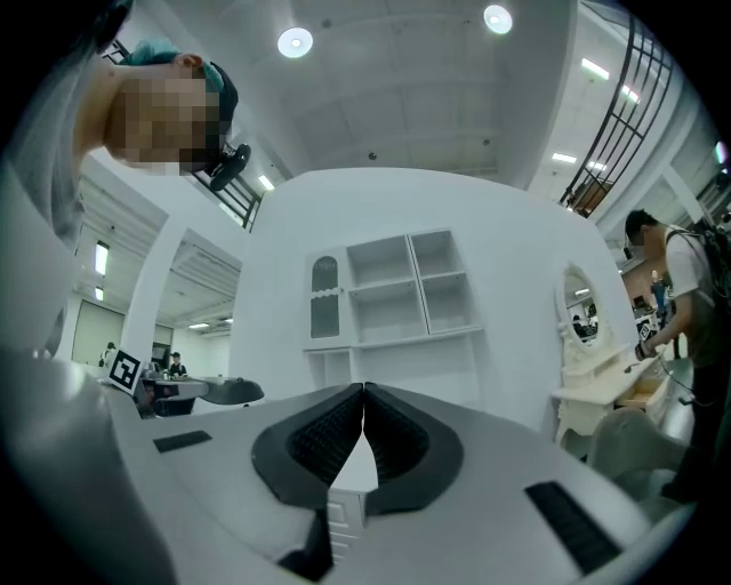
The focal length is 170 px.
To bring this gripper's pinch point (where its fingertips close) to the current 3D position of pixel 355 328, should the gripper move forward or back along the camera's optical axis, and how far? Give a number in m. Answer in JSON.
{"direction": "forward", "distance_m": 0.900}

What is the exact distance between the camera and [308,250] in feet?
4.908

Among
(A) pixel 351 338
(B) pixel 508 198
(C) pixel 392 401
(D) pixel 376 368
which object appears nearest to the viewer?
(C) pixel 392 401

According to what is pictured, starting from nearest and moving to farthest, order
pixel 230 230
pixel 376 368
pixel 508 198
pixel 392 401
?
1. pixel 392 401
2. pixel 376 368
3. pixel 508 198
4. pixel 230 230

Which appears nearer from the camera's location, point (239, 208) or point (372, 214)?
point (372, 214)

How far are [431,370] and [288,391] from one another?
100.5 centimetres

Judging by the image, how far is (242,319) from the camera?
146.8cm

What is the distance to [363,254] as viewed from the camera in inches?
46.29

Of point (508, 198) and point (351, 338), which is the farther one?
point (508, 198)

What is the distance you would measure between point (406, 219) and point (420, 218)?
0.124 metres

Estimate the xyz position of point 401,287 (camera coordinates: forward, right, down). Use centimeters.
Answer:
(101.4, 20.5, -4.9)

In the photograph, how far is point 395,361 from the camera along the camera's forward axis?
1.054 m

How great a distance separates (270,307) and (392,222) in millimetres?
1291

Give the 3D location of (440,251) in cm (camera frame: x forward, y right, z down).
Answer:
(117.6, 53.1, -31.7)

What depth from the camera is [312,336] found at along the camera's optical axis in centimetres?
95.1

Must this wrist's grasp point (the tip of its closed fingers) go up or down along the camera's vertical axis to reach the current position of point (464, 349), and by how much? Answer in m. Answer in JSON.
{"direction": "down", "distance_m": 0.281}

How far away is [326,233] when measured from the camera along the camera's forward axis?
1516 mm

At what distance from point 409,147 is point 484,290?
4398 mm

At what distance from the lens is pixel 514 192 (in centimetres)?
122.2

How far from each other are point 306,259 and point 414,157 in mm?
4466

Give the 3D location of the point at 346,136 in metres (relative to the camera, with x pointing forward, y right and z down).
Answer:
(3.183, -0.478, -3.733)

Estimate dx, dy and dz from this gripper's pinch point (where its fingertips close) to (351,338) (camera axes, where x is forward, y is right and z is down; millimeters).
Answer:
(786, -77, 175)

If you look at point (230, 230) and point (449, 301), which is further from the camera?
point (230, 230)

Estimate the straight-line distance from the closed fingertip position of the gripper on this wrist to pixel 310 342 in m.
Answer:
0.917

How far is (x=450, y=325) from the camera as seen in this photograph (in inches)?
40.48

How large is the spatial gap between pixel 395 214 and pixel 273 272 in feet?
4.115

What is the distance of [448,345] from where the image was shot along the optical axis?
3.292 feet
